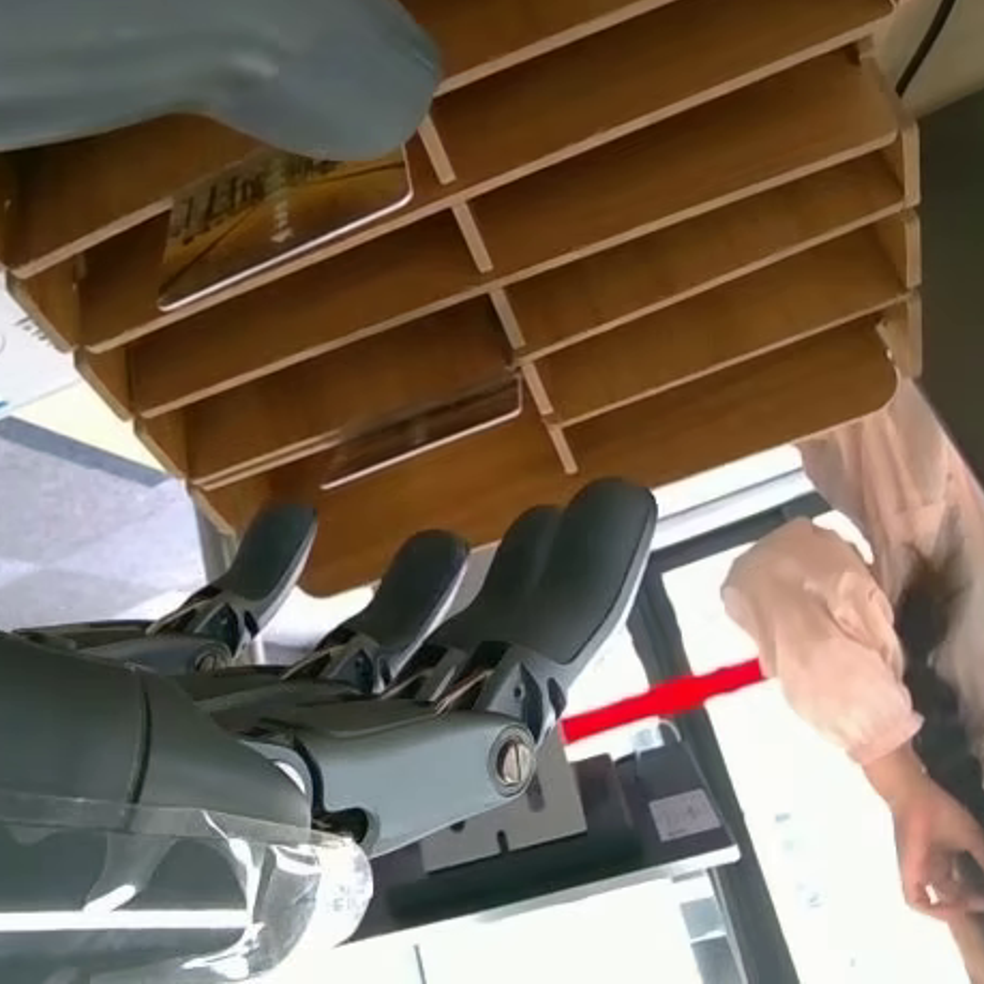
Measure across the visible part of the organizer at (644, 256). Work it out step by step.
Physical span ≈ 20.1 cm
Opposite edges: (80, 363), (892, 96)
Span in pixels = √((892 − 80)² + (363 − 96)²) = 855 px
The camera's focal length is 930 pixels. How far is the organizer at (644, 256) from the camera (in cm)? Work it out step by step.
Depth = focal length × physical span / span in pixels = 930 × 20.1 / 855 = 21.9 cm
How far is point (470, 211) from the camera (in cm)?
21.1
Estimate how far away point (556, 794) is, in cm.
110.7
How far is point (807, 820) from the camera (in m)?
3.144
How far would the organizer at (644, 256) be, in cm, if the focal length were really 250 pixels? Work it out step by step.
Depth = focal length × physical span / span in pixels = 250 × 20.1 / 855 = 5.9 cm
